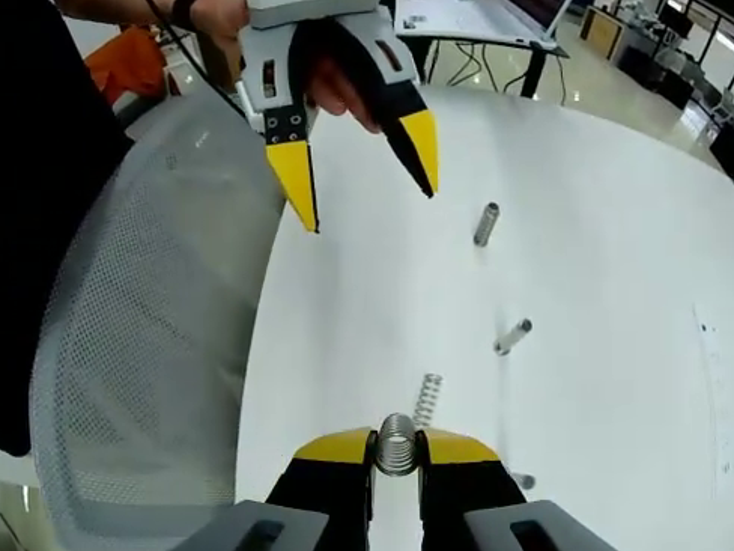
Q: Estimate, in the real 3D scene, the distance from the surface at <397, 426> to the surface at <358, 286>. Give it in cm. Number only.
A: 19.9
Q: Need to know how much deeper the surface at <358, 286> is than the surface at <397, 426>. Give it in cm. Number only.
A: 19.1
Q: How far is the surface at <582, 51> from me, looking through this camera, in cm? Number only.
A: 281.0
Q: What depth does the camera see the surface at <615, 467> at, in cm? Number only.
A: 19.6
